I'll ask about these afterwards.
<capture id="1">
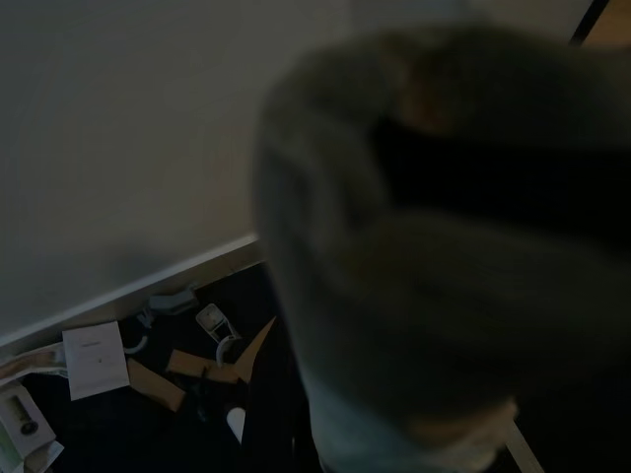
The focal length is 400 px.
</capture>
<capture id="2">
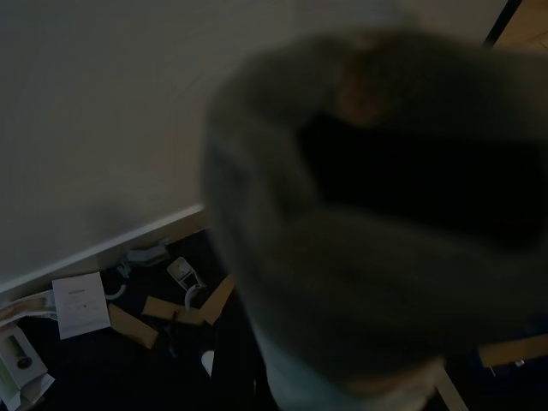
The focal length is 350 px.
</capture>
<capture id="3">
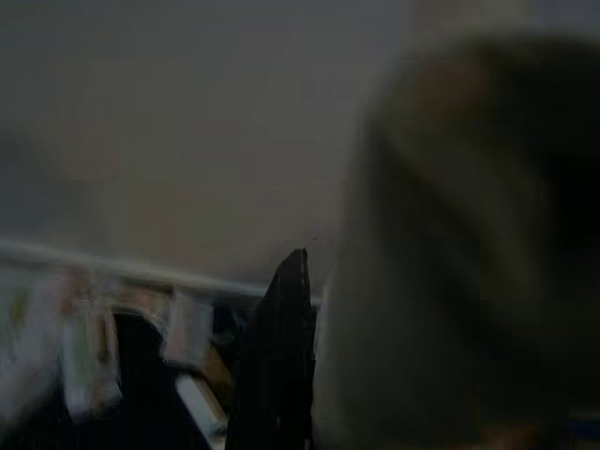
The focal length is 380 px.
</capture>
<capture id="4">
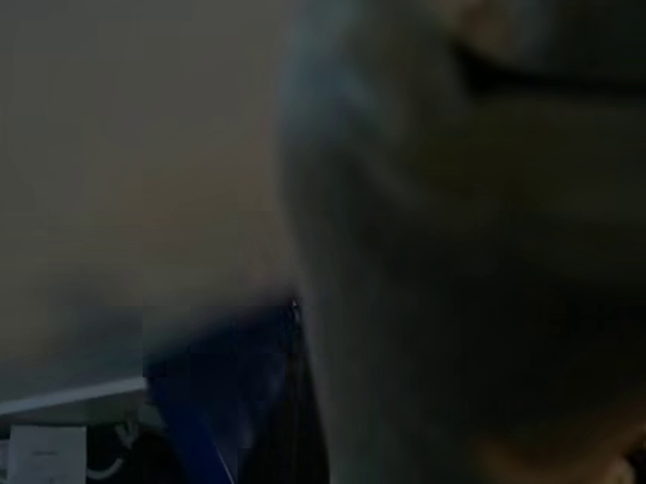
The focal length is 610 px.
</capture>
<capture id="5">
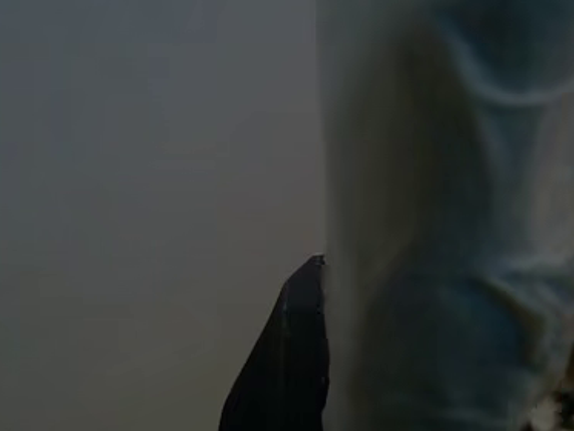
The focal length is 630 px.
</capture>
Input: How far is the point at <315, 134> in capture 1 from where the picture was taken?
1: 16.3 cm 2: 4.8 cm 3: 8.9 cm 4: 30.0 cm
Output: 3
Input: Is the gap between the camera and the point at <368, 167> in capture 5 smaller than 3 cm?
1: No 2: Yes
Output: 1
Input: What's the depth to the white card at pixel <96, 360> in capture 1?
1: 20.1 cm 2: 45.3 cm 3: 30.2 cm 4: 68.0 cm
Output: 4
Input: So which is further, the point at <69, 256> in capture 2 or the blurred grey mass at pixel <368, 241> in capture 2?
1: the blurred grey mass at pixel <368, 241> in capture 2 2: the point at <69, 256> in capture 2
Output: 2
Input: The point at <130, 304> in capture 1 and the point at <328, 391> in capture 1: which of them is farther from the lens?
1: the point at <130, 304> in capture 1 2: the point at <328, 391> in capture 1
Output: 1
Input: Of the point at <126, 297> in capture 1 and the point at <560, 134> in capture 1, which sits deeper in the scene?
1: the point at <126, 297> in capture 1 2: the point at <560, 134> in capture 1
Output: 1
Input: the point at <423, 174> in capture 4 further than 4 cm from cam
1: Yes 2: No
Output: 1
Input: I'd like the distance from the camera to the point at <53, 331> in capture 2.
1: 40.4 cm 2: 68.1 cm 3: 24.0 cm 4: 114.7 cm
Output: 2
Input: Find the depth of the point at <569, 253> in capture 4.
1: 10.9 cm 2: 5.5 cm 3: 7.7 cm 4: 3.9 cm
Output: 3
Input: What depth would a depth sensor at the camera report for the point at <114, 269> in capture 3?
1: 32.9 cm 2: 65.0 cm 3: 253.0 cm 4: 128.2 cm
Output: 2
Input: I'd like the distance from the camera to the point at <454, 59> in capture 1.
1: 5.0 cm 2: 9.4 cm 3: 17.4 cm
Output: 2
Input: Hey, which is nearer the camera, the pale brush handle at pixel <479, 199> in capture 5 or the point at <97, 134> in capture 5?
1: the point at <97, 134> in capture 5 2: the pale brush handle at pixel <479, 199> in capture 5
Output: 2
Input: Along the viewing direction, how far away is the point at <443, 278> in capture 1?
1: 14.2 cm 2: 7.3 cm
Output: 2
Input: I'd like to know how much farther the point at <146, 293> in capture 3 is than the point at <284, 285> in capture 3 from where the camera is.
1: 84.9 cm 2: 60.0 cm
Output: 2
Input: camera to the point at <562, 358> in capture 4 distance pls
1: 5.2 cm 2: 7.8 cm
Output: 2
